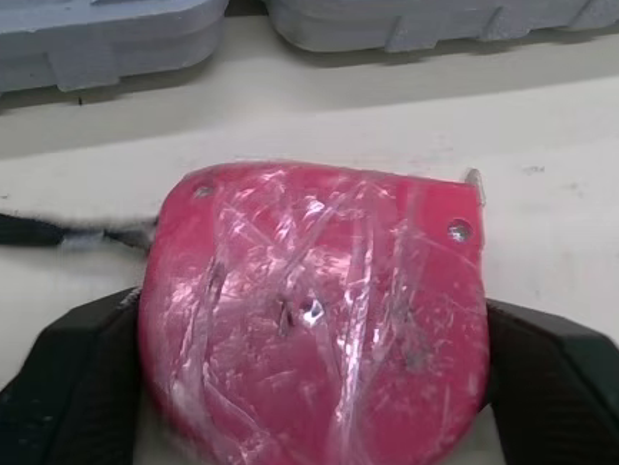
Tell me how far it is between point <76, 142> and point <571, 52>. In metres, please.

Looks like 0.125 metres.

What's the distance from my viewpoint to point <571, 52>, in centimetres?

15.1 centimetres.

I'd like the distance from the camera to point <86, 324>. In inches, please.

Depth: 3.1 inches.

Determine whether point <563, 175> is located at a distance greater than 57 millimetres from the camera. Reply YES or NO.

YES.

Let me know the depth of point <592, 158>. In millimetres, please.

I'd estimate 135 millimetres.

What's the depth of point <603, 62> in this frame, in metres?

0.151 metres, roughly.

